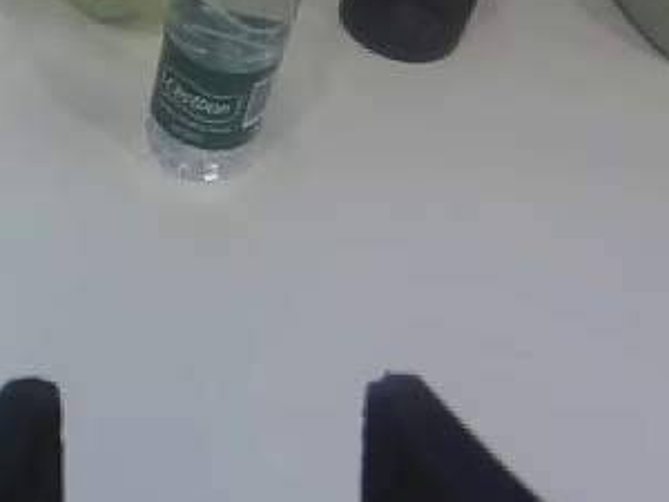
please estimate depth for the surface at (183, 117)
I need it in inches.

approximately 21.0 inches

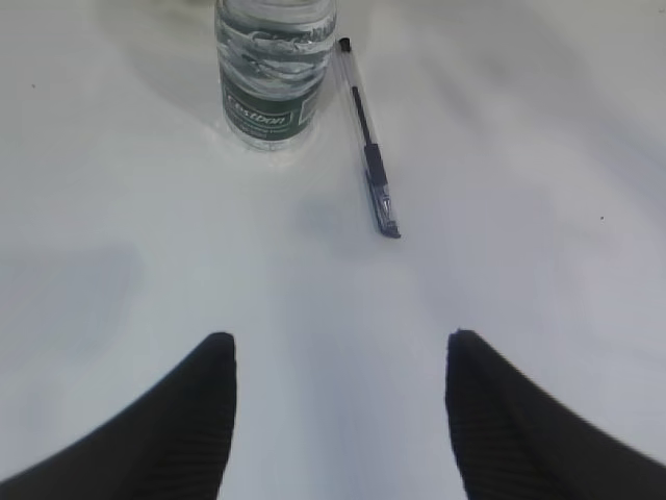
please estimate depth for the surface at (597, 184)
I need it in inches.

approximately 15.0 inches

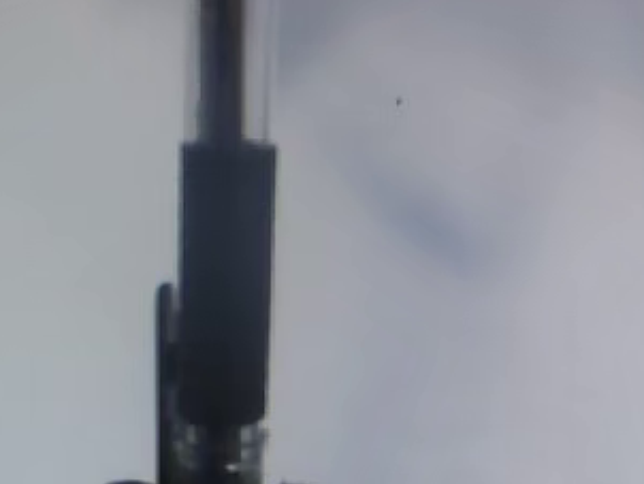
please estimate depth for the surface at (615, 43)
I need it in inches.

approximately 14.7 inches

